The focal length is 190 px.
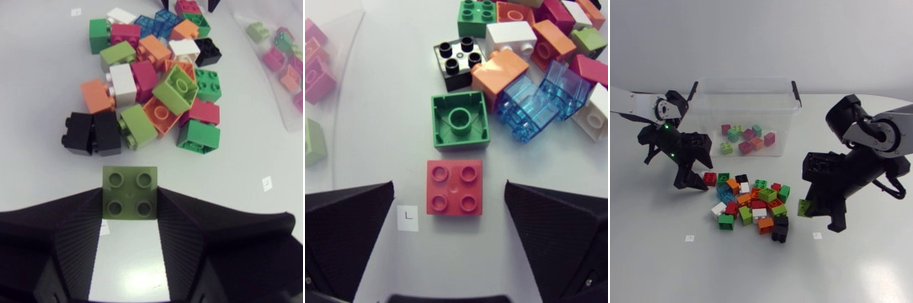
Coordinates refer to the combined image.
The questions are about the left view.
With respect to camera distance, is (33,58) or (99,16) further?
(99,16)

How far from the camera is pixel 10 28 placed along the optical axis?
0.188 m

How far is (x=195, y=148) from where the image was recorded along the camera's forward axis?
191 mm

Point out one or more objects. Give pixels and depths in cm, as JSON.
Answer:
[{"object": "olive-green brick", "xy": [129, 194], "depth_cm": 9.8}, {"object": "black double brick", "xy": [91, 133], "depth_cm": 15.6}]

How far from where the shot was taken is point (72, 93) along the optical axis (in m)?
0.185

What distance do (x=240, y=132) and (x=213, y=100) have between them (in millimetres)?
49

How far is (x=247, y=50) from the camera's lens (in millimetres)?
242

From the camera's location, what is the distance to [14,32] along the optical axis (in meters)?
0.188

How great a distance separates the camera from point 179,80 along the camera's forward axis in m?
0.160

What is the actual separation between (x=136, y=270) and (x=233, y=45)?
0.316 meters

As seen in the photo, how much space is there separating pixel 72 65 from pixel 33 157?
0.373 feet

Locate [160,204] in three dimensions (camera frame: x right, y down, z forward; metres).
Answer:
(0.005, 0.026, 0.091)

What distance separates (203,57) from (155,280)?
0.249 metres

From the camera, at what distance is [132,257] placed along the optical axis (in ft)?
0.541

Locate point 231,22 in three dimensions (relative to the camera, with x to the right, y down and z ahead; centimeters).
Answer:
(14.5, -21.7, 25.3)

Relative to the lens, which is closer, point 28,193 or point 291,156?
point 28,193

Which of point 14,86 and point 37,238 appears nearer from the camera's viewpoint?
point 37,238

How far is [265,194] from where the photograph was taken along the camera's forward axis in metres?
0.200
